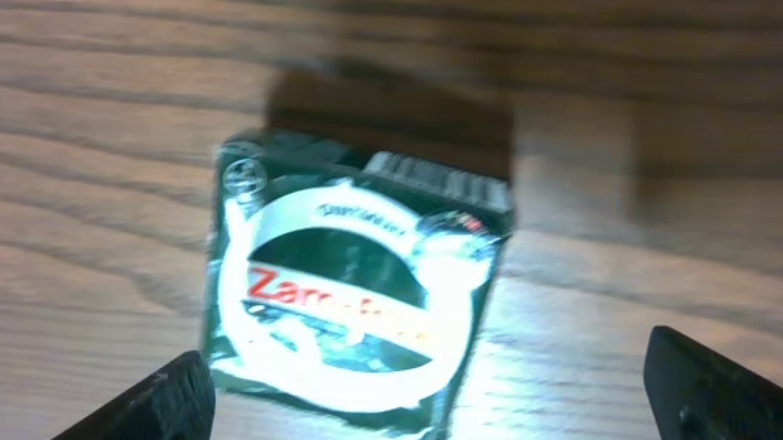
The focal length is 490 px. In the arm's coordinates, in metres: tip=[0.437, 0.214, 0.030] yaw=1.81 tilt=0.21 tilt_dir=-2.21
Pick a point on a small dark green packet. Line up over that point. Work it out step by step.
Small dark green packet: pixel (351, 295)
Going straight down, the gripper lands at: (412, 381)
Offset right in the picture ≈ -0.011 m
Offset up in the picture ≈ 0.017 m
Picture right, in the arm's axes = (cos(yaw), sin(yaw)) = (cos(1.81), sin(1.81)) = (-0.237, 0.972)
Picture up, in the arm's axes = (-sin(yaw), cos(yaw)) = (-0.972, -0.237)
Move = offset right * picture right + offset up * picture up = -0.011 * (-0.237, 0.972) + 0.017 * (-0.972, -0.237) = (-0.014, -0.015) m
New position = tip + move = (0.437, 0.214) + (-0.014, -0.015) = (0.423, 0.199) m
Length of the move = sqrt((-0.014)^2 + (-0.015)^2) = 0.021 m
Lined up before the move (within 0.02 m)? 0.021 >= 0.02, so no
